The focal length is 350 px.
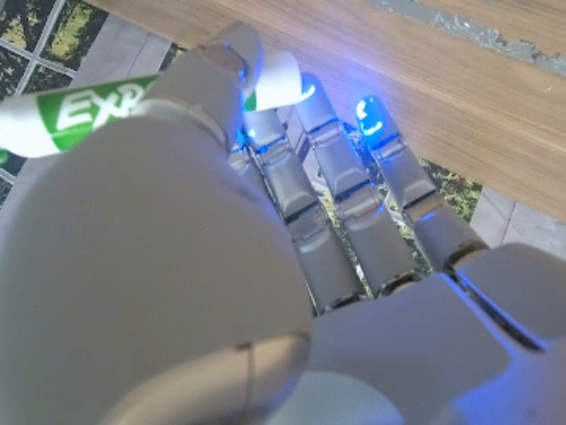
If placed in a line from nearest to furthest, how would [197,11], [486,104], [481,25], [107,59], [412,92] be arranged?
[481,25] → [486,104] → [412,92] → [197,11] → [107,59]

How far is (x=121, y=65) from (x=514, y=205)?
2.227 feet

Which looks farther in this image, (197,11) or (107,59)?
(107,59)

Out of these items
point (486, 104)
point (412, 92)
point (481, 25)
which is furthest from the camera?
point (412, 92)

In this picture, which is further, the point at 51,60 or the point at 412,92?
the point at 51,60

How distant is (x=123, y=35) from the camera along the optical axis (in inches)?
26.98

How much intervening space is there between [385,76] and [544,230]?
0.978 ft

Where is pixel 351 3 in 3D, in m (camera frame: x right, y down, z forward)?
(0.058, -0.158, 0.285)

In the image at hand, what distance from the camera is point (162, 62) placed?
2.128 ft

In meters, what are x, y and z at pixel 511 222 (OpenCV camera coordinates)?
(0.314, 0.013, 0.438)

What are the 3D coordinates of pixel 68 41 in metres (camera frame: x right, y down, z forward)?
(-0.384, -0.288, 0.720)

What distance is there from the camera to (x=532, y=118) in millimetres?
277

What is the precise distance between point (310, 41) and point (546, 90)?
233 mm

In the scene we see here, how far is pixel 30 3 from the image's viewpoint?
2.499 feet

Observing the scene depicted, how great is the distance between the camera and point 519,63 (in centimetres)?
23.4

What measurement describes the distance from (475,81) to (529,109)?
5.0 cm

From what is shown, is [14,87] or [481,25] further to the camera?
[14,87]

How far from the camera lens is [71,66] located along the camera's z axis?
706 mm

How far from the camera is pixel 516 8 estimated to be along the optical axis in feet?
0.65

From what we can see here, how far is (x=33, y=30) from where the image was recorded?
2.454 ft

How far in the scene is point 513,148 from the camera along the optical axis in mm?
333

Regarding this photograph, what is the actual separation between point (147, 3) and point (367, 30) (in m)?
0.37

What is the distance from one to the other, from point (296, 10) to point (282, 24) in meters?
0.04
